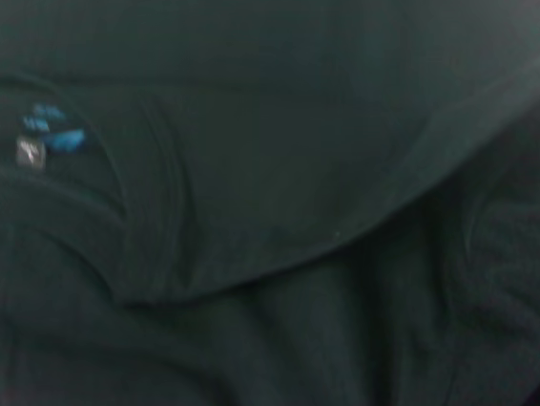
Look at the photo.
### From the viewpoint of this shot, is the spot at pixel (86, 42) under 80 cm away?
Yes

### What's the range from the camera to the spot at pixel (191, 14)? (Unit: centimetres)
30.9 cm

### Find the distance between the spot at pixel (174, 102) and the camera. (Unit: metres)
0.297 m

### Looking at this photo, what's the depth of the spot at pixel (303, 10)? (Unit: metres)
0.287 m

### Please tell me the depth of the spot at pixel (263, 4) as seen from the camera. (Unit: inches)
11.6 in

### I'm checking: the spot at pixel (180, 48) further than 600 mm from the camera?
No

